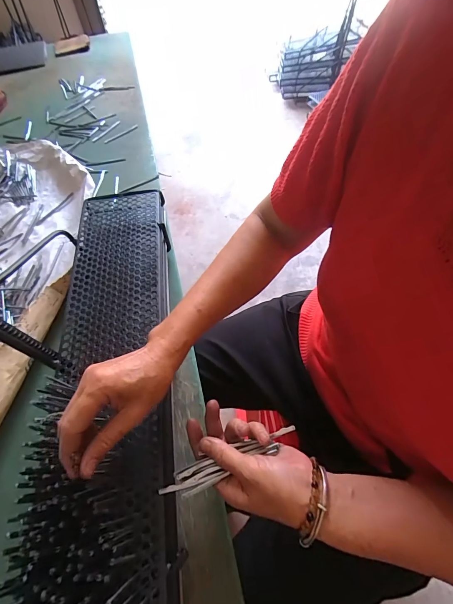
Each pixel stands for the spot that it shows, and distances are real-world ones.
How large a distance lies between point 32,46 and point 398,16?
1.50 metres

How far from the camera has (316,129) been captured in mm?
264

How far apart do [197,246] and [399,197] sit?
1.17m

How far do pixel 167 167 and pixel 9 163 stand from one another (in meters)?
0.98

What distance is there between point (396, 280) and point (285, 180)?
0.470ft

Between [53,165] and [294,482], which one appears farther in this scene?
[53,165]

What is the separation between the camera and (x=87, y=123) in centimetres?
79.1

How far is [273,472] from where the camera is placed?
0.29 meters

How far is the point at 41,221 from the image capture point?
0.60 m

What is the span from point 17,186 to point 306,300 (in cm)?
70.7

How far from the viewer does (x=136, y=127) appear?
0.77 meters

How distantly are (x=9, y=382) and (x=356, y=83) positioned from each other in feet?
1.73

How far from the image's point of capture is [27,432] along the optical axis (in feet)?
1.45

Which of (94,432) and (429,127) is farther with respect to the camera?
(94,432)

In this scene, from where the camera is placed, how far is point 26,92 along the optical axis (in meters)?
0.95

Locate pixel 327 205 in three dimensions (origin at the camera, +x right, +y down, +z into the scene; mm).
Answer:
(95, -96, 285)

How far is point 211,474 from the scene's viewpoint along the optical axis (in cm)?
31.7

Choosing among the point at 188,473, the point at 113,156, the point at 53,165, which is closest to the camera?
the point at 188,473

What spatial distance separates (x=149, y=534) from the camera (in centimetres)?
30.0

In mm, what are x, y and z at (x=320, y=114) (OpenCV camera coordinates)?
(84, -170, 256)

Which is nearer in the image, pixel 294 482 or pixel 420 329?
pixel 420 329

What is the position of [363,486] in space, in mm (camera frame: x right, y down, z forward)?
(124, 166, 306)

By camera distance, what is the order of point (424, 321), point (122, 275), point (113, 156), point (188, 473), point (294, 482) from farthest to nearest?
point (113, 156)
point (122, 275)
point (188, 473)
point (294, 482)
point (424, 321)
